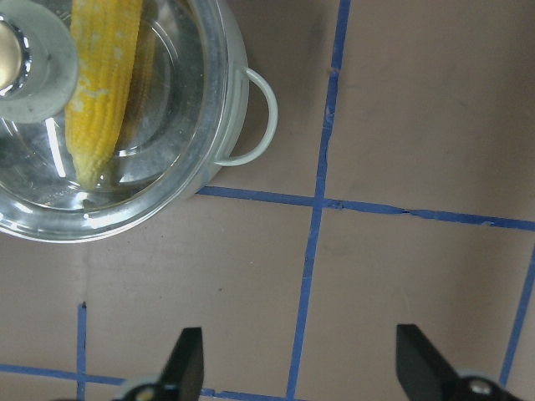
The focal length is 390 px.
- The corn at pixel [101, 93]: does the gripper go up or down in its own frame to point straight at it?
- up
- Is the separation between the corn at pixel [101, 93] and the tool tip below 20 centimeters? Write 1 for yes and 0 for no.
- 0
